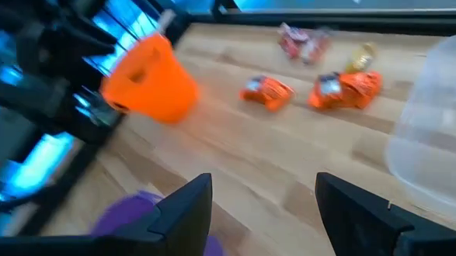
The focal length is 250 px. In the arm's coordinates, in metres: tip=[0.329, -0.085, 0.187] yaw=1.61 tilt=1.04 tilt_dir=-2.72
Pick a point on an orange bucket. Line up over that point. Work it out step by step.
Orange bucket: at (149, 88)
Where the gripper would land: (360, 249)
Error right in the picture ~ -0.244 m
Error up in the picture ~ 0.245 m
Picture right, in the arm's axes = (cos(yaw), sin(yaw)) = (cos(1.61), sin(1.61)) = (-0.039, 0.999)
Picture up, in the arm's axes = (-sin(yaw), cos(yaw)) = (-0.999, -0.039)
Move = error right * picture right + error up * picture up = -0.244 * (-0.039, 0.999) + 0.245 * (-0.999, -0.039) = (-0.235, -0.253) m
Target = tip + move = (0.329, -0.085) + (-0.235, -0.253) = (0.094, -0.338) m
Length of the move = sqrt((-0.235)**2 + (-0.253)**2) = 0.345 m
Already lined up (within 0.02 m)? 0.345 >= 0.02, so no
